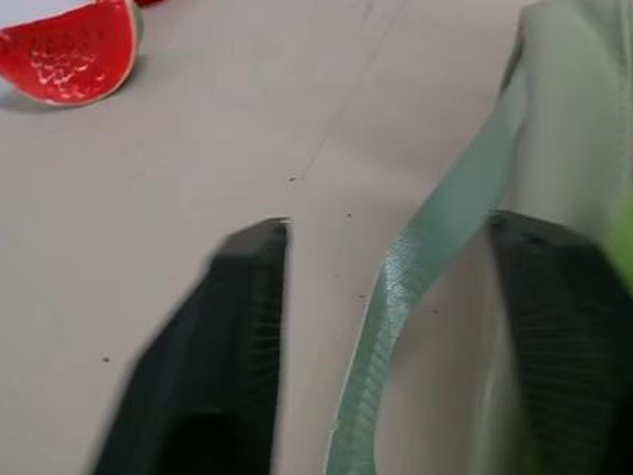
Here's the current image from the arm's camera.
[request] distance camera the point at (170,210)
Answer in centimetres. Just the number.
[reply] 39.0
[request] Which is closer: the point at (131,63), the point at (223,160)?
[reply] point at (223,160)
[request] The point at (150,60) or the point at (234,156), which one's closer?
[reply] point at (234,156)
[request] how far is it the point at (119,184) to the point at (150,60)
Answer in centimetres. Just the number.
[reply] 16.9
[request] I need the actual distance from the point at (234,156) to the point at (223,160), not the on-screen one. Answer in centimetres. Just the number.
[reply] 0.9
[request] How far does the point at (119,184) lie from the point of view of this shot? Answer in centimetres. Just the number.
[reply] 42.9
[request] Between the point at (320,100) and the point at (170,210), what's the distance? Answer in centimetres. Just the number.
[reply] 13.4
